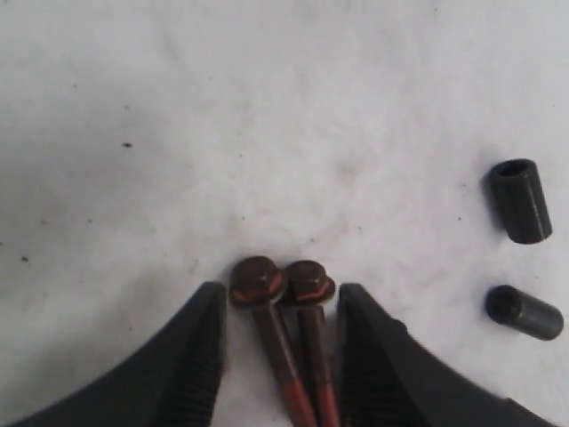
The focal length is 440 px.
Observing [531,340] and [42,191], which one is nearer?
[42,191]

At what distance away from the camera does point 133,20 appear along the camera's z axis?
0.125 m

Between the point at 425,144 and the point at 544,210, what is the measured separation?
0.062 m

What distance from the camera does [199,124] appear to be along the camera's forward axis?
137 mm

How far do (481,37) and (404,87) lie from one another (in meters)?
0.042

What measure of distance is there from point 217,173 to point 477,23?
120 millimetres

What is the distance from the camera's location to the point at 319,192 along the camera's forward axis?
158mm

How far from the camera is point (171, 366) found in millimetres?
76

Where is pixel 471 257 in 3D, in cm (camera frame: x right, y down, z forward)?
(8.3, 2.8, 19.4)

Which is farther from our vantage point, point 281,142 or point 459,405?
point 281,142

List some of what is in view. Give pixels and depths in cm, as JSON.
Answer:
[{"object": "counter", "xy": [268, 107], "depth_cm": 14.5}]

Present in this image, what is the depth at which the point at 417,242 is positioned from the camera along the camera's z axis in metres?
0.180

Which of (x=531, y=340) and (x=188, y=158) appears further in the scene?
(x=531, y=340)

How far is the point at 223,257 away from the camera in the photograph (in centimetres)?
14.7

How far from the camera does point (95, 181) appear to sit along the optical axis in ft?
0.418

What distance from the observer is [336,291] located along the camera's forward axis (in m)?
0.167

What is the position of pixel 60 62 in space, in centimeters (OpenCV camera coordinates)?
(-6.1, -3.6, 11.9)

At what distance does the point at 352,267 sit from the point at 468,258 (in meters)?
0.060
